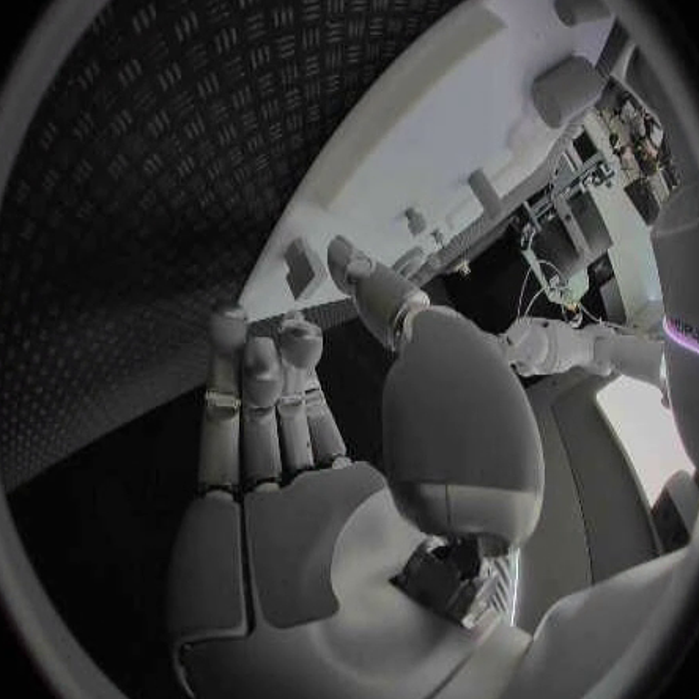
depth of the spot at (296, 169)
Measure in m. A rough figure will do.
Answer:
about 0.08 m
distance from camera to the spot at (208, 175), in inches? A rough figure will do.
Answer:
about 2 in
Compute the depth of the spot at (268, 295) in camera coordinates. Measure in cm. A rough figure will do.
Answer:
about 15 cm
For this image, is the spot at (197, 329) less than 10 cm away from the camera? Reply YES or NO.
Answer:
NO
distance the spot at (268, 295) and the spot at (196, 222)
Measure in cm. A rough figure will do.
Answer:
about 9 cm
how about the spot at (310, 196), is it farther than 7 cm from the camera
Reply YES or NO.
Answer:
YES
